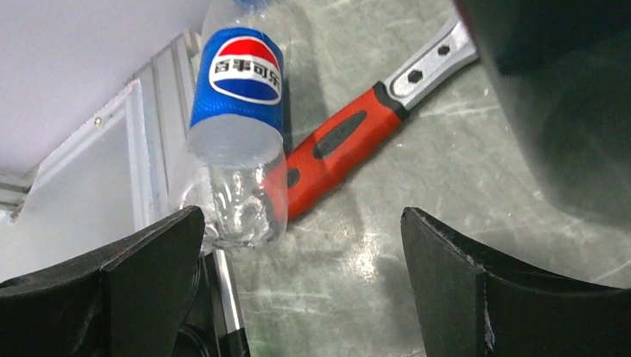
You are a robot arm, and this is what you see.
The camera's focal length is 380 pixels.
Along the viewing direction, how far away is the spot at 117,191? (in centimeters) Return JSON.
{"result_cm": 35.1}
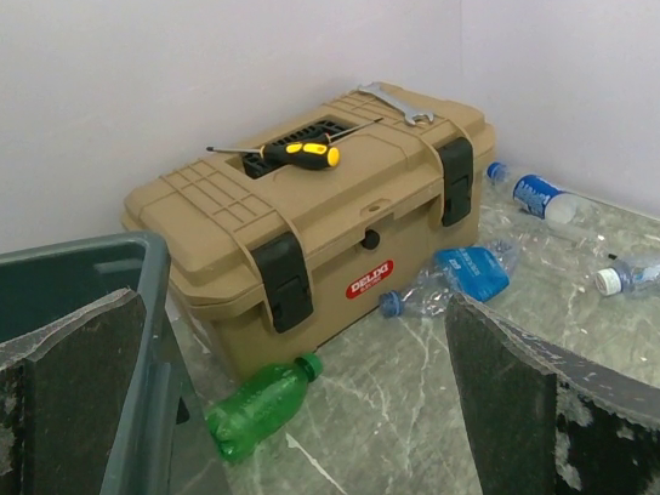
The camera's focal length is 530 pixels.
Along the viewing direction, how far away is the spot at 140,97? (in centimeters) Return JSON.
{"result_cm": 61.5}
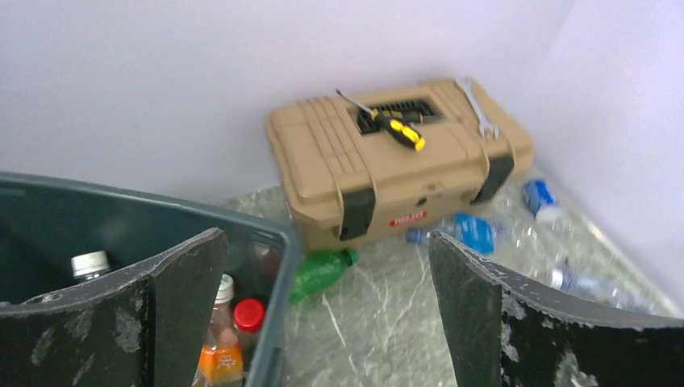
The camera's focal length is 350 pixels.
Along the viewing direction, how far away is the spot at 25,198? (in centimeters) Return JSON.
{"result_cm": 32.3}
